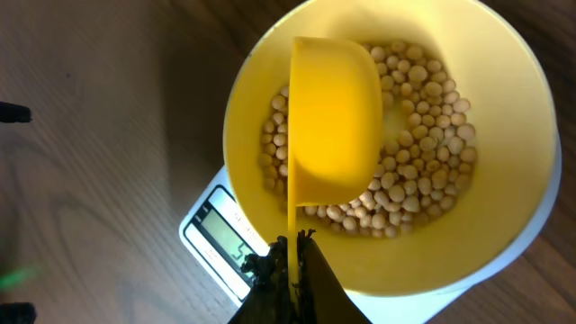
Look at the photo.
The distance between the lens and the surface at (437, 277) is 11.1 cm.
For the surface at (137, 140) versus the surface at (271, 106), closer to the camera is the surface at (271, 106).
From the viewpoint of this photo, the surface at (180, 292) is 23.9 cm away.
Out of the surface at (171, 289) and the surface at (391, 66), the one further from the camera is the surface at (171, 289).
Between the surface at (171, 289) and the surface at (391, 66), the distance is 23.4 cm.
